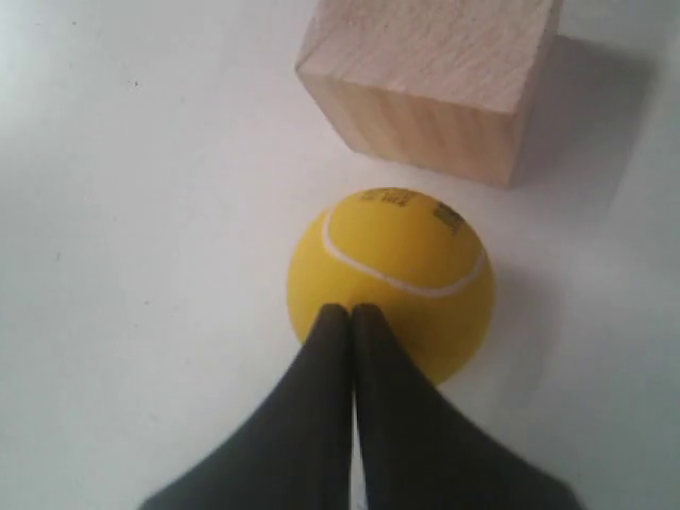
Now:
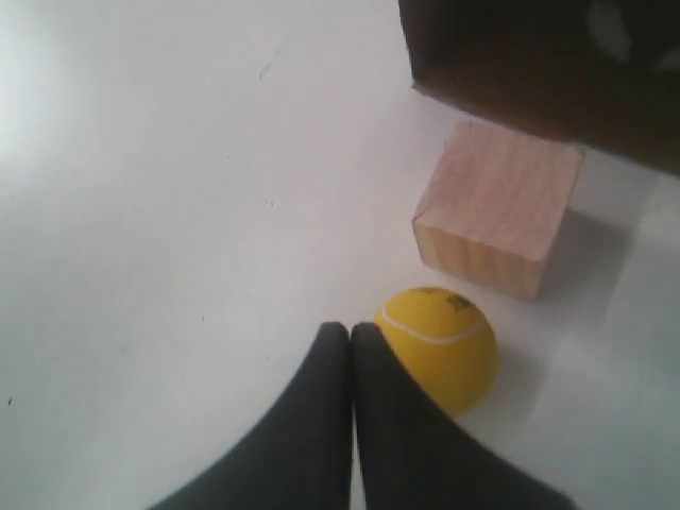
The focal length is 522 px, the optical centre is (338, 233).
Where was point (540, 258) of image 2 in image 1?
[509, 108]
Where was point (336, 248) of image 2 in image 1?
[223, 139]
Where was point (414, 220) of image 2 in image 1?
[300, 66]
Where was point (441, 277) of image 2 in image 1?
[374, 165]
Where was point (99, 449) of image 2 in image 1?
out of view
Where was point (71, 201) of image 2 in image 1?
out of view
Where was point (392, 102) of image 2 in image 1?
out of view
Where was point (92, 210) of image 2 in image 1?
out of view
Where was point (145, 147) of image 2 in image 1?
out of view
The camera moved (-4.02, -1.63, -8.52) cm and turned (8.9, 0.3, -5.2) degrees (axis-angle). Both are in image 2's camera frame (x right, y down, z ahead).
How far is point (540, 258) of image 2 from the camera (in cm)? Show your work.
Same point in image 1: (509, 108)
Lens distortion: small
Corrected for the turn = (509, 108) rotated by (-8.9, -0.3, 5.2) degrees = (509, 207)
Shift in y = 207 - 258 = -51 px
Pixels from centre = 207 - 233 = -26 px
Depth = (focal length · move down - pixels from centre · move ahead) / shift = (522 · (-1.63) - (-26) · (-8.52)) / (-51) = (-850.86 - 221.52) / (-51) = -1072.38 / (-51) = 21.0 cm
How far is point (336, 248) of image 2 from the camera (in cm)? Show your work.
Same point in image 1: (223, 139)
Lens distortion: small
Corrected for the turn = (223, 139) rotated by (-8.9, -0.3, 5.2) degrees = (227, 211)
Shift in x = 227 - 336 = -109 px
Pixels from centre = 227 - 338 = -111 px
Depth = (focal length · move right - pixels from centre · move ahead) / shift = (522 · (-4.02) - (-111) · (-8.52)) / (-109) = (-2098.44 - 945.72) / (-109) = -3044.16 / (-109) = 27.9 cm
